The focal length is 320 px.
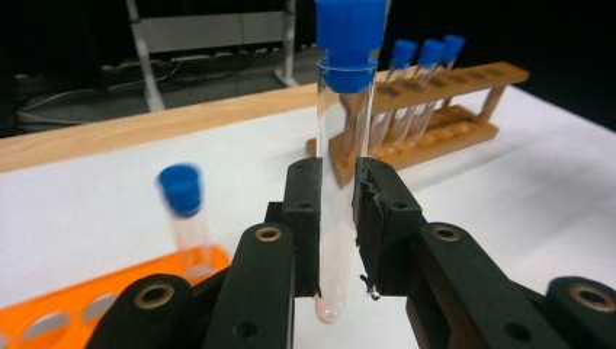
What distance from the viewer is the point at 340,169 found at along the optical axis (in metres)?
0.077

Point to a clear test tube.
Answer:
(334, 181)

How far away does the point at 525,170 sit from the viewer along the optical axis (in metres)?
0.352

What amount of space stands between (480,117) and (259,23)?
1534 mm

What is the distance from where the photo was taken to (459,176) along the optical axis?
332 millimetres

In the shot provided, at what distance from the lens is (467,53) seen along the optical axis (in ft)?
3.717

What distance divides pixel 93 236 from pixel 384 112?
0.808 ft

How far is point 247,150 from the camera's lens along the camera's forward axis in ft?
1.099

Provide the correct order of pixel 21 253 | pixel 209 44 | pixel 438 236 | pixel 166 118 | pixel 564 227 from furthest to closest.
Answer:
1. pixel 209 44
2. pixel 166 118
3. pixel 564 227
4. pixel 21 253
5. pixel 438 236

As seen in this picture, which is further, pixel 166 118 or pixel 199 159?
pixel 166 118

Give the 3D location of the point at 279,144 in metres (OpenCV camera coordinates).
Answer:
(-0.031, -0.034, 0.348)

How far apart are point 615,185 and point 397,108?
28.1 centimetres

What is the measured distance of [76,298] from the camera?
0.151 m

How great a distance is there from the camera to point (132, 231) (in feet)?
0.796

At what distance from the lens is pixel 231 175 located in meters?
0.303

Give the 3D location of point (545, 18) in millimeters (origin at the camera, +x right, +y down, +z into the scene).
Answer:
(670, -443, 883)

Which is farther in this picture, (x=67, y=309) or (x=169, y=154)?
(x=169, y=154)

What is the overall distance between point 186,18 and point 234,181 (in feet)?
4.864
